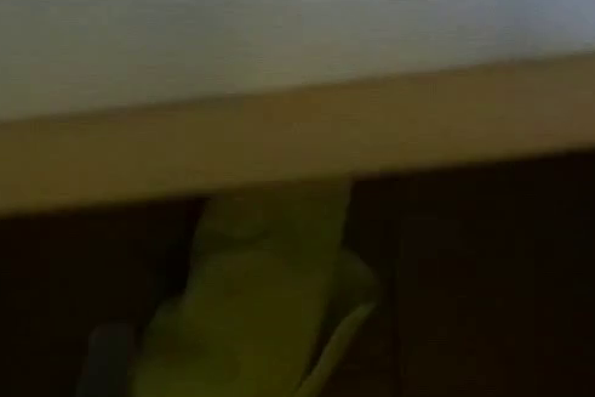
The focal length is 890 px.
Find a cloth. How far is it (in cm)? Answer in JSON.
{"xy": [240, 352], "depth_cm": 46.2}
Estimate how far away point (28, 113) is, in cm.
49.9
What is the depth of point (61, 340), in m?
0.468
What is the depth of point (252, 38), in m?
0.501
